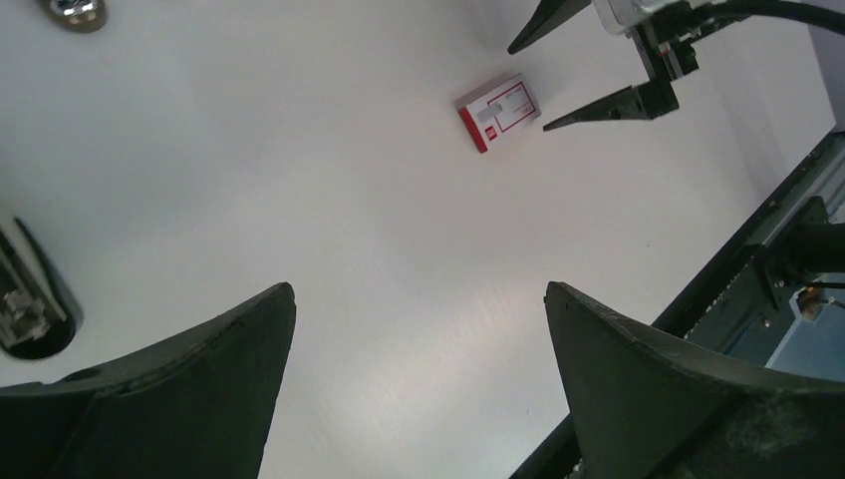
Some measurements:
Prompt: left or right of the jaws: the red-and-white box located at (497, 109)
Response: The answer is right.

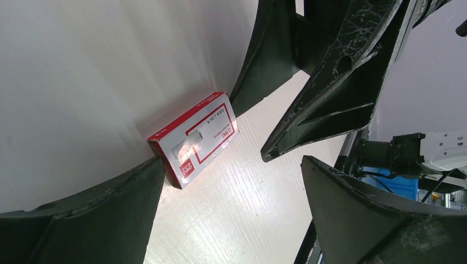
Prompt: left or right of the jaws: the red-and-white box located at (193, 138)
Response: The answer is left.

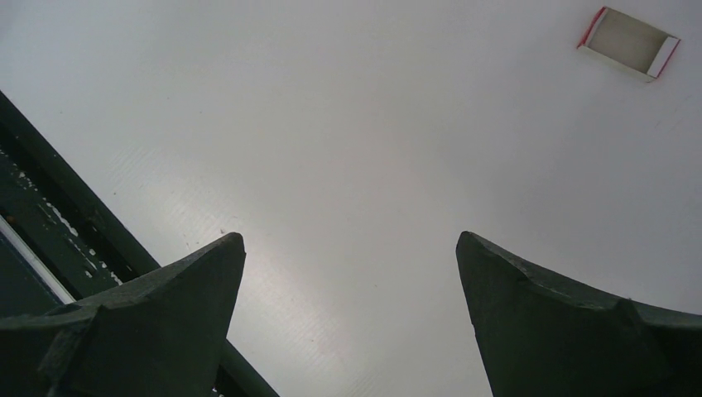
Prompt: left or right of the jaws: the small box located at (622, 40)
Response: The answer is right.

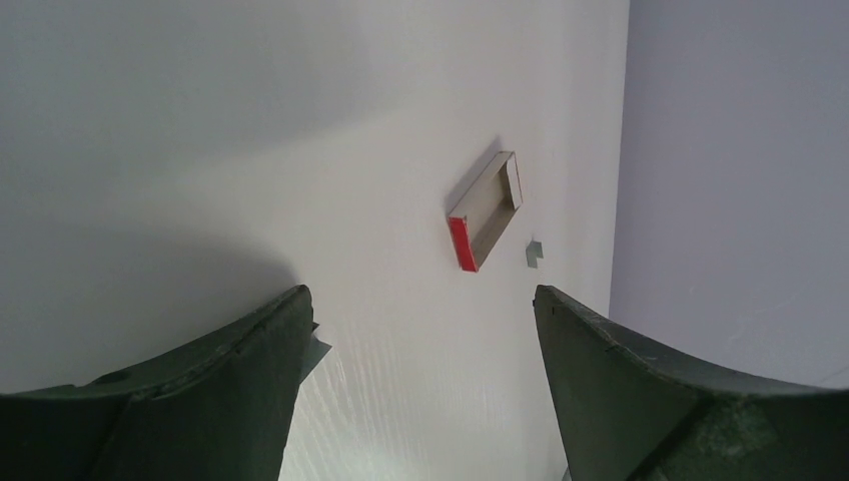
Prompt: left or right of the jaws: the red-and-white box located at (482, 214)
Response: The answer is right.

